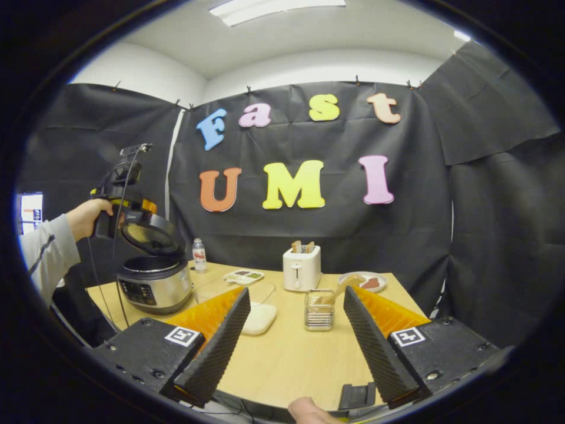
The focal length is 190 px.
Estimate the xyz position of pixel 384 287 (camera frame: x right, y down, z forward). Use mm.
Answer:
(387, 328, 596)

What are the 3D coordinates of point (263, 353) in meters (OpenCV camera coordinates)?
(-0.049, 0.346, 0.299)

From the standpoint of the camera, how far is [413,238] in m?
0.829

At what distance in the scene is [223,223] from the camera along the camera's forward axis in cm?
115.4

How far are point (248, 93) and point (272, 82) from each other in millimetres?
232

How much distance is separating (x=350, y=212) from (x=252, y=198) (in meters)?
0.577

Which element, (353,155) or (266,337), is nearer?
(266,337)

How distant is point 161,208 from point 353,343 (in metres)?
1.376

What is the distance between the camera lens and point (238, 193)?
1.151m

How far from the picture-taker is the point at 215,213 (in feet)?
3.859

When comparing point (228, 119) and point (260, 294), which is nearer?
point (260, 294)

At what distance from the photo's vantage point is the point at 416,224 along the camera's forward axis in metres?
0.828

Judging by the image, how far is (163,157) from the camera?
1156mm

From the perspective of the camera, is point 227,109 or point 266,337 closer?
point 266,337

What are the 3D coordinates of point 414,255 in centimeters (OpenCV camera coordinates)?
(71.1, 26.5, 81.9)

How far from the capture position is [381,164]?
0.915 m

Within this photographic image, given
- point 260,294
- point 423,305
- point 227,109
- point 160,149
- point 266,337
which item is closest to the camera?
point 266,337

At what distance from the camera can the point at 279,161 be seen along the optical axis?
3.665 feet

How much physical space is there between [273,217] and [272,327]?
2.394ft

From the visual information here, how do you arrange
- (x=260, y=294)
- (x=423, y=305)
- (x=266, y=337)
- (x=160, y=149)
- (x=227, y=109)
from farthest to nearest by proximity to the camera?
(x=227, y=109) → (x=160, y=149) → (x=423, y=305) → (x=260, y=294) → (x=266, y=337)

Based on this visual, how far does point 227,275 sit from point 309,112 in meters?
1.222

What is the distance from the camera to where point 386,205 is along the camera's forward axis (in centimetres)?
89.4

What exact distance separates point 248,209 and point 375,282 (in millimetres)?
819
